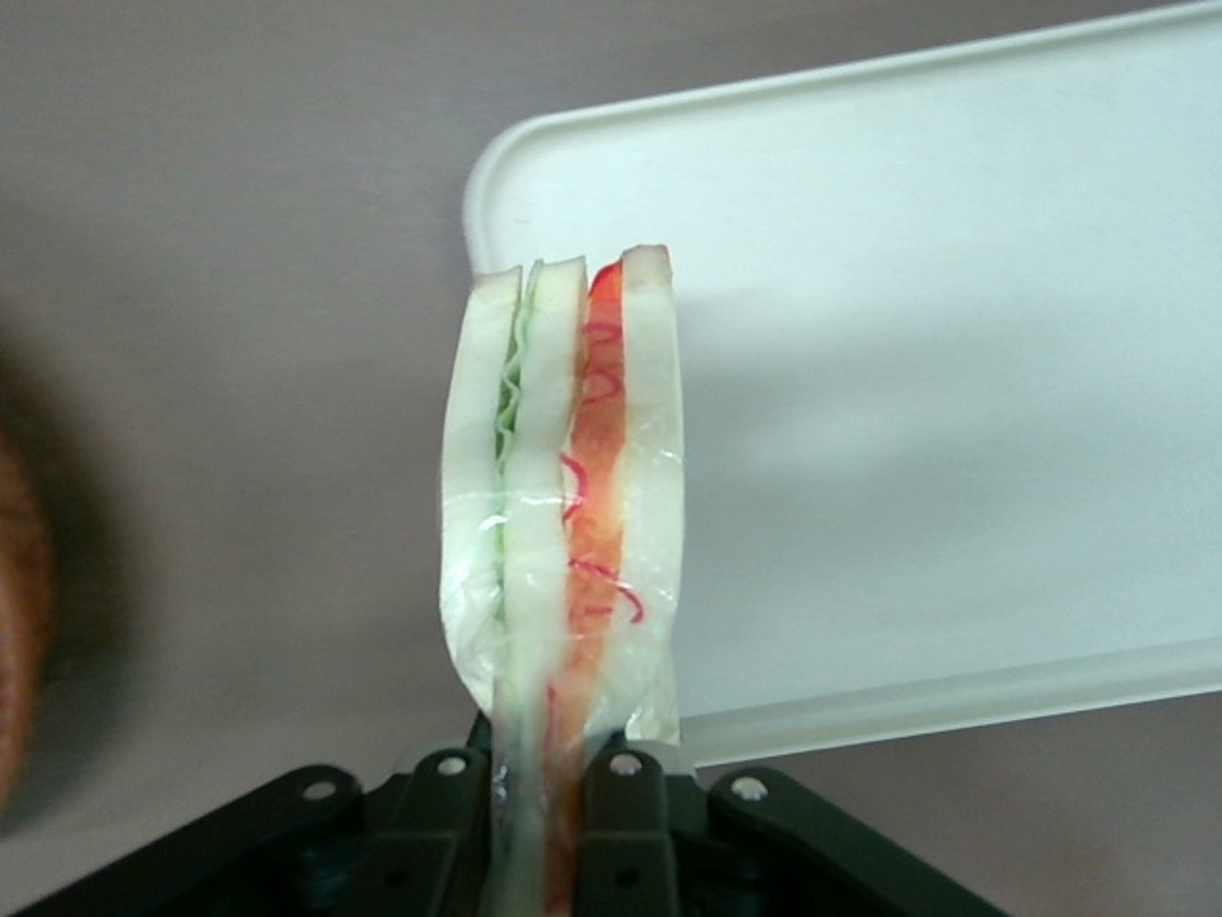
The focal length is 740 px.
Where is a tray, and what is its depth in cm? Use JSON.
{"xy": [955, 383], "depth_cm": 28.7}
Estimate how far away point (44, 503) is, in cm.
29.7
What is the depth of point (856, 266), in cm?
27.4
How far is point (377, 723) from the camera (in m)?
0.329
